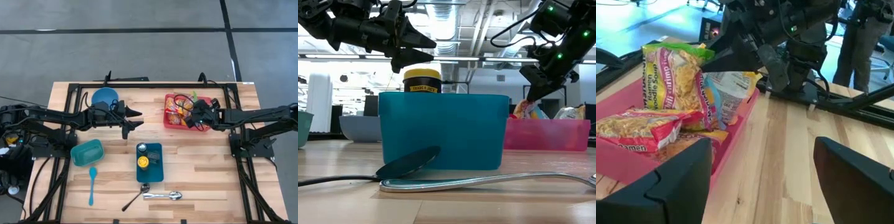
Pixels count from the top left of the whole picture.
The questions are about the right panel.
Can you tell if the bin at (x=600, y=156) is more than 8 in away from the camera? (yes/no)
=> yes
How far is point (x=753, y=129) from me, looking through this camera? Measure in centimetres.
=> 48.5 cm
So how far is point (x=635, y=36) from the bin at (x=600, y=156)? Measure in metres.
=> 2.920 m
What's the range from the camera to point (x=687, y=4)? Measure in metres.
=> 4.442 m
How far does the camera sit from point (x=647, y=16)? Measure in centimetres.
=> 354.4 cm
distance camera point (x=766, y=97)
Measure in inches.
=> 23.6 in
